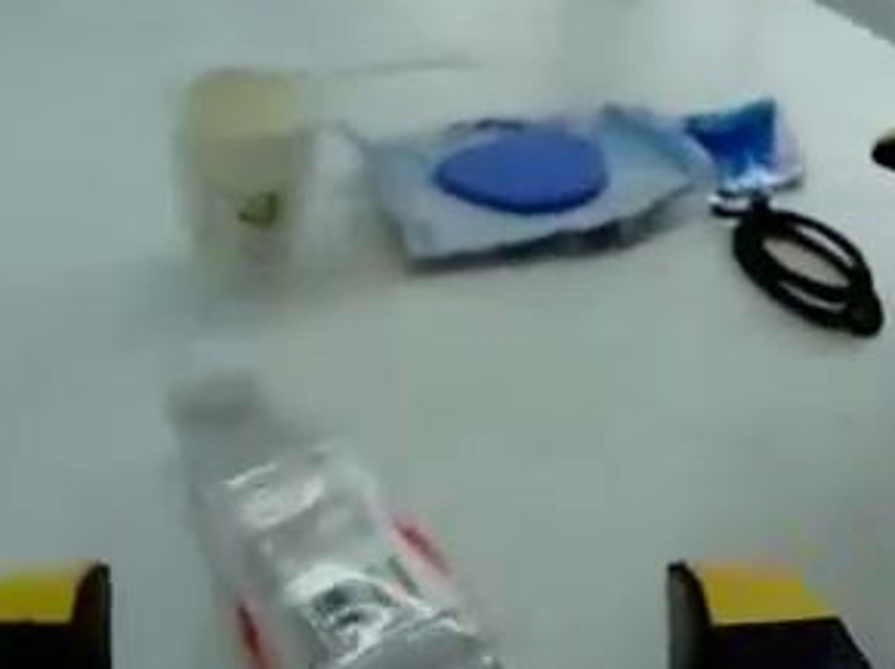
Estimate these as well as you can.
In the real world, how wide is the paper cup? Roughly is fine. 5 cm.
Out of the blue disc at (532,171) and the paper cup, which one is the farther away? The blue disc.
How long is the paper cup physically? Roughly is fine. 10 cm.
